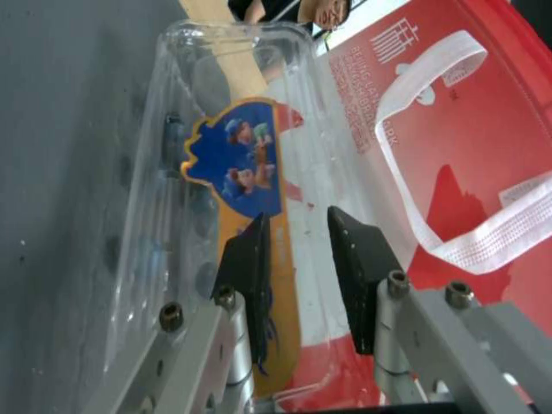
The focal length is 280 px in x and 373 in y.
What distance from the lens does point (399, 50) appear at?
0.881ft

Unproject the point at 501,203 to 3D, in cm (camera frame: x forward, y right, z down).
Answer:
(19.9, 16.5, -0.5)

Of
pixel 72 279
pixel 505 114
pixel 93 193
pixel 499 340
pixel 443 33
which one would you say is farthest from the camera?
pixel 443 33

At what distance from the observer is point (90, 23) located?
183 mm

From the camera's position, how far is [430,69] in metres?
0.201

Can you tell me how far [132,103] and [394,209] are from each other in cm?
21.2

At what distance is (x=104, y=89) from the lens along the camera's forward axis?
0.177m

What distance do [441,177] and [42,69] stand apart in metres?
0.263

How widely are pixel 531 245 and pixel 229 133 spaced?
0.189 metres

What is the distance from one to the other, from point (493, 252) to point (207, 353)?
0.587 ft

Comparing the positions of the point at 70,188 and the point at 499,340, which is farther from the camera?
the point at 70,188

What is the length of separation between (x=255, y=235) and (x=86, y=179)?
98 millimetres

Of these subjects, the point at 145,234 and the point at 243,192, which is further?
the point at 145,234

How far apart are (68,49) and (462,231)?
0.907ft

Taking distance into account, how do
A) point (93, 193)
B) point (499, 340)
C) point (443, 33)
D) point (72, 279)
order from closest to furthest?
point (499, 340), point (72, 279), point (93, 193), point (443, 33)

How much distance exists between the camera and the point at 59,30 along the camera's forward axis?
0.158m

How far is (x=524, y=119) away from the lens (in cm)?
20.2

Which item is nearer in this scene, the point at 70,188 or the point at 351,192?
the point at 70,188

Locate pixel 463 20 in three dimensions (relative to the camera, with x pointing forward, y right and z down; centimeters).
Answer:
(24.4, 16.9, -12.8)

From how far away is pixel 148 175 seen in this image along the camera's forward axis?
0.629ft

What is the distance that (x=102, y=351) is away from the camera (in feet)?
0.413

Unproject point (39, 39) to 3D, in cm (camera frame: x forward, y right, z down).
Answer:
(14.5, -12.2, -6.8)

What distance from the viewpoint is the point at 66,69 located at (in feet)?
0.507
